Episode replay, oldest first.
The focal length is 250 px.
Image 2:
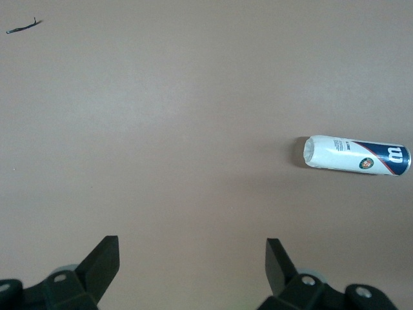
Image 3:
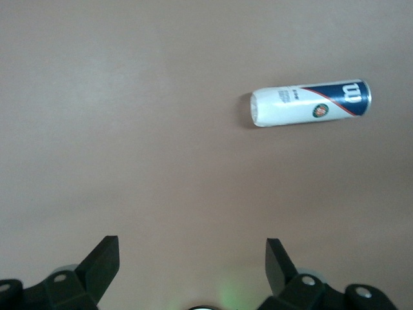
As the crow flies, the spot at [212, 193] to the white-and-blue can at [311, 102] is 11 inches.
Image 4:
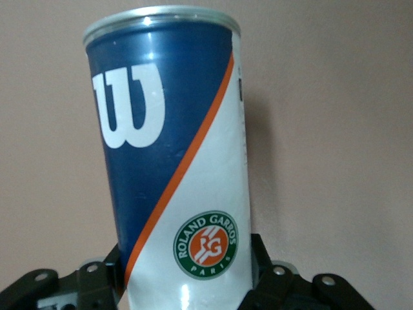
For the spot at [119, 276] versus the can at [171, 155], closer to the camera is the can at [171, 155].
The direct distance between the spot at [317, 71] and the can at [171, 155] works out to 6 inches.
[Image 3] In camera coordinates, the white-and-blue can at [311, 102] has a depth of 18 inches.
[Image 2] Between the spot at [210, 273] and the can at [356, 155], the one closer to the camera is the can at [356, 155].
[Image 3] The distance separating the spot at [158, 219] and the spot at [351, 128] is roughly 19 inches.
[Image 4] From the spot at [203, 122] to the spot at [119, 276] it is 3 inches.
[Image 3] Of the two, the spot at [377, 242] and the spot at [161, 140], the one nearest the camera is the spot at [161, 140].
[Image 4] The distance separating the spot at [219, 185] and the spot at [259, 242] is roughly 2 inches.
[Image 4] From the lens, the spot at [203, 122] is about 4 inches away.
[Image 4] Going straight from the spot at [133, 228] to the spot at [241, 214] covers 2 inches.
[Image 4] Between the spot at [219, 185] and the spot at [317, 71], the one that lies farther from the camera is the spot at [317, 71].
